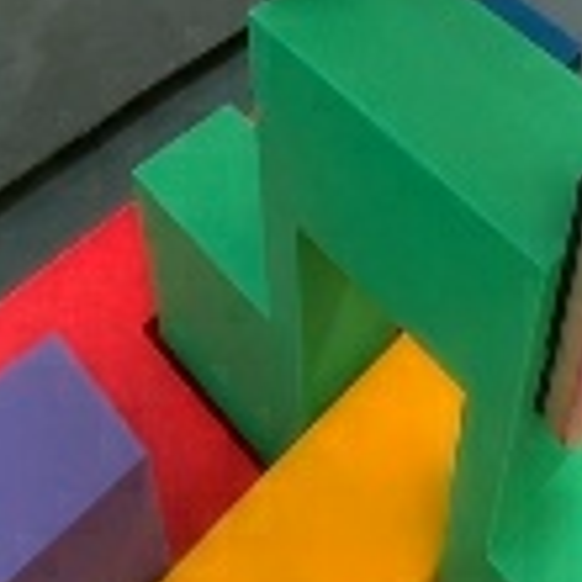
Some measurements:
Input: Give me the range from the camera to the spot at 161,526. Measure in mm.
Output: 159 mm.
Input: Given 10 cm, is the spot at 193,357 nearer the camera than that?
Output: No.
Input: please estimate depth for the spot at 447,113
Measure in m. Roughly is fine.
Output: 0.13 m.
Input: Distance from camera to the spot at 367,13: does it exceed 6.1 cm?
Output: Yes.
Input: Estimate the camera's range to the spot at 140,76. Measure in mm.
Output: 366 mm.
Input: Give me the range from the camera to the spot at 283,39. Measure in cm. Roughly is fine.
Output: 14 cm.
